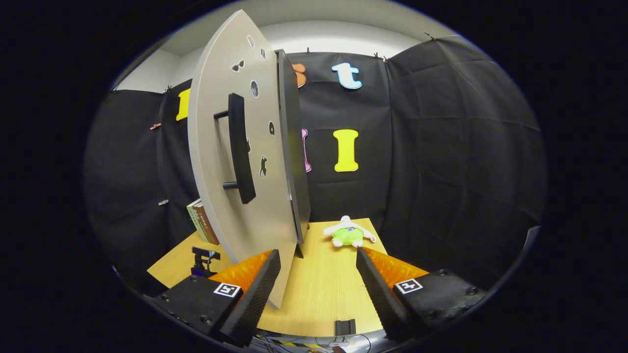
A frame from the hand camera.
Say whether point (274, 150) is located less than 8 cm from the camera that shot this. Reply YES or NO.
NO
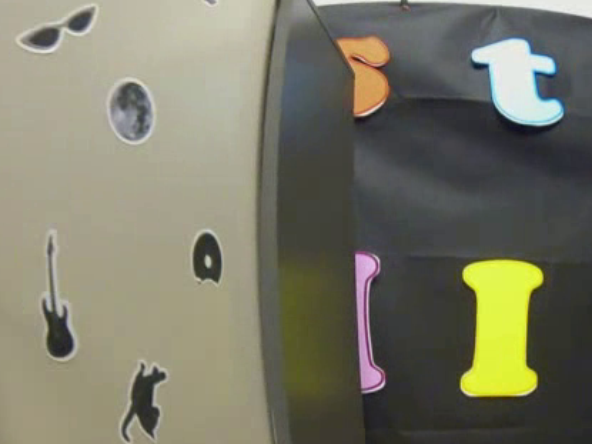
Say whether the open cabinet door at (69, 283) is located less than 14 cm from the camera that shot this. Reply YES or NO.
YES
